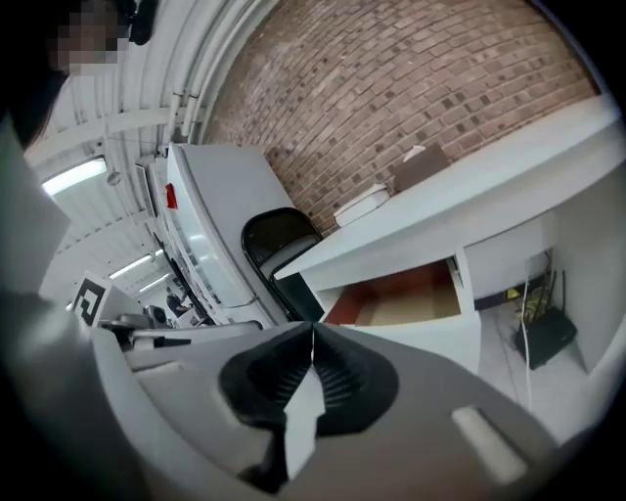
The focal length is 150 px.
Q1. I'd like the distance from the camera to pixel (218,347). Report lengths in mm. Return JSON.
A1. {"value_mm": 57}

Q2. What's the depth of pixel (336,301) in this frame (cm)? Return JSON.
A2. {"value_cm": 38.8}

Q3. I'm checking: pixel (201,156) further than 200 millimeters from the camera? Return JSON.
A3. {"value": true}

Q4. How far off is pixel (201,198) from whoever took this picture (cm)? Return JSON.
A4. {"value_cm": 51.4}

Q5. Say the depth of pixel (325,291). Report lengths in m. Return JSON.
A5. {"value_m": 0.393}

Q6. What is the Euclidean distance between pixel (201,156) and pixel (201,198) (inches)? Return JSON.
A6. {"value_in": 10.6}

